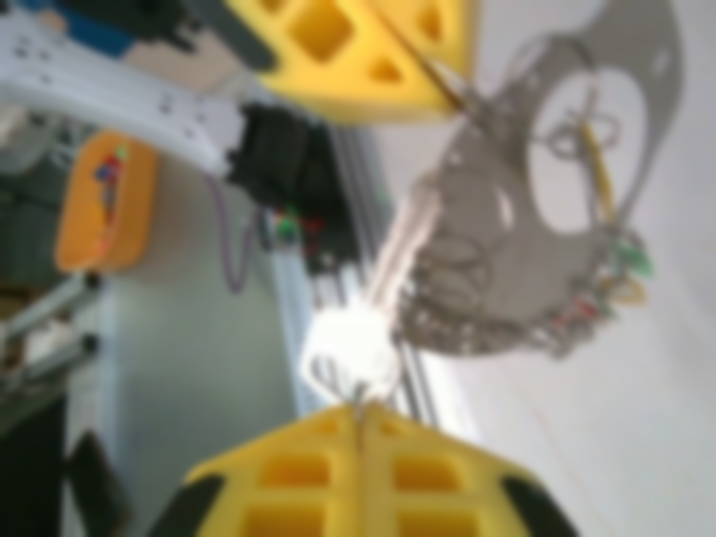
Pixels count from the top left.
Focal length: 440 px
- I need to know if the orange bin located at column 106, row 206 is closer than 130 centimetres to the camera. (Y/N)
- Y
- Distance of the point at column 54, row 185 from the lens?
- 278 centimetres
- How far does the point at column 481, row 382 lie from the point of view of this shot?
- 39 centimetres
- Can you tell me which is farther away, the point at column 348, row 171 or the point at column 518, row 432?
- The point at column 348, row 171
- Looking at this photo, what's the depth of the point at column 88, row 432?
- 66 centimetres
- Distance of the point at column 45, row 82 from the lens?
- 34 centimetres
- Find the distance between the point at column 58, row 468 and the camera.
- 69 centimetres
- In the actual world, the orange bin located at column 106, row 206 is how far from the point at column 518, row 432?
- 75 centimetres
